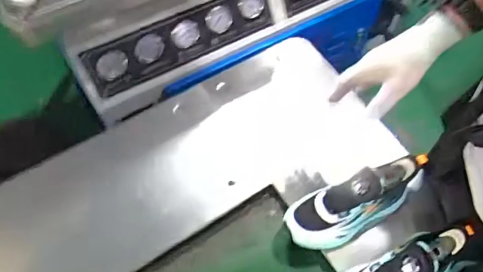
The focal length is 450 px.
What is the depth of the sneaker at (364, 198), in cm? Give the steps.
Opposite edges: (285, 227), (427, 160)
Real span across the view ≈ 24.8 cm
Span in the image = √((427 - 285)² + (227 - 160)²) = 157 px
Distance = focal length × real span / span in the image = 450 × 24.8 / 157 = 71.1 cm
